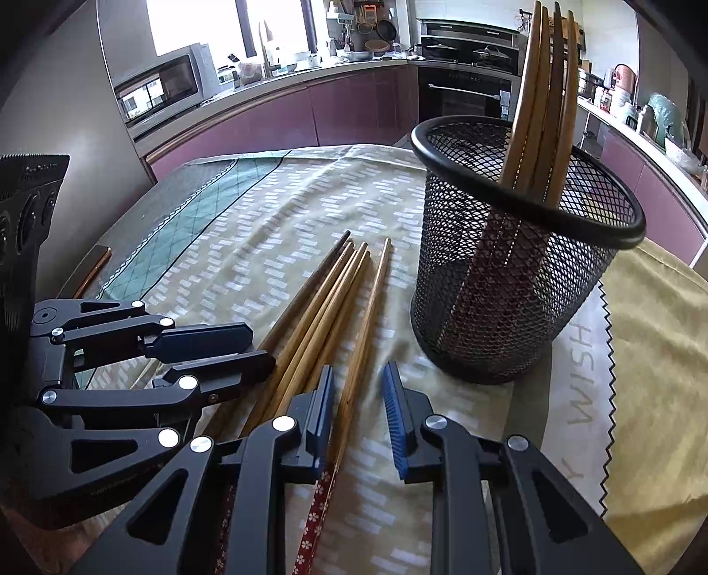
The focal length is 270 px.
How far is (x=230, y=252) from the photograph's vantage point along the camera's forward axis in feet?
0.65

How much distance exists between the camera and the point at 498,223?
6.1 cm

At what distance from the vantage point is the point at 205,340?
125 millimetres

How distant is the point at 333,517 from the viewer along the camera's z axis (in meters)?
0.09

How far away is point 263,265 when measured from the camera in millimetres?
185

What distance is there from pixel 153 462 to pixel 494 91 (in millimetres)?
2405

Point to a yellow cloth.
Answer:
(655, 336)

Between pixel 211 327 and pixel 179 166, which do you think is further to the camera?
pixel 179 166

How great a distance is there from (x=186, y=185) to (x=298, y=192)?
8.62 inches

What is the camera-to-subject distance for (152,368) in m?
0.14

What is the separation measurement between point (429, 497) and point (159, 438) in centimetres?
10.5

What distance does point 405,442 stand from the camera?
0.241ft

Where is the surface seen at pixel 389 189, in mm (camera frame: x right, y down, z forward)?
(30, -105, 228)

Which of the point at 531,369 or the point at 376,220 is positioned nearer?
the point at 531,369

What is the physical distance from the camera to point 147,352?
0.10 metres

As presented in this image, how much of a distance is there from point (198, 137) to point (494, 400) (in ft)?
2.73

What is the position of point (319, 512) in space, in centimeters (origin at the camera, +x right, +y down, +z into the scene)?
(-1.5, 8.7, 9.0)

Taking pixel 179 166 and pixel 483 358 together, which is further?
pixel 179 166
